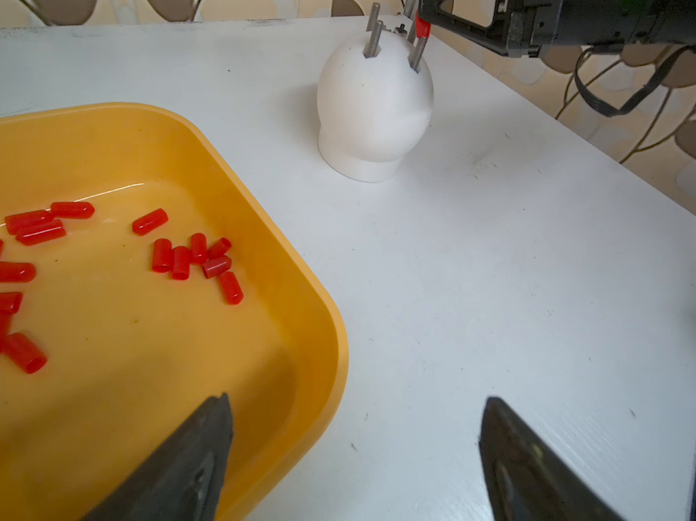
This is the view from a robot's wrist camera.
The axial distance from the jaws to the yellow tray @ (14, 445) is 1.3 inches.
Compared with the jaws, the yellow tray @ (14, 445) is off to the left.
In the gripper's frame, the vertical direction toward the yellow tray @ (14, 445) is down.
